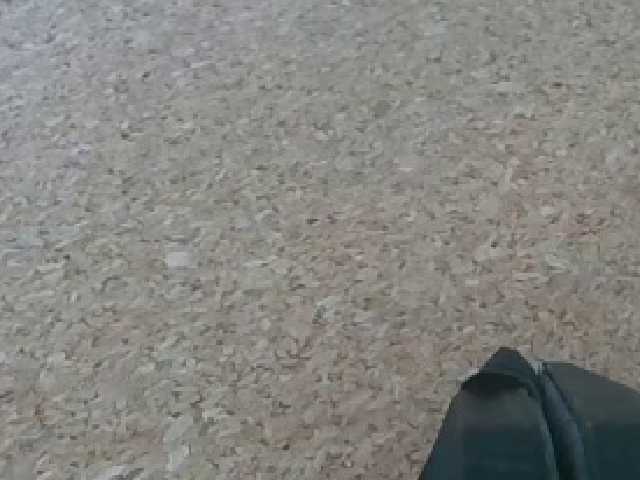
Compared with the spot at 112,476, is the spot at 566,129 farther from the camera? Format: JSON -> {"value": true}
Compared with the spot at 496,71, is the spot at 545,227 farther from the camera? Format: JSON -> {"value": false}
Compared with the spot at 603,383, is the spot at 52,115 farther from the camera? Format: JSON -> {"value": true}
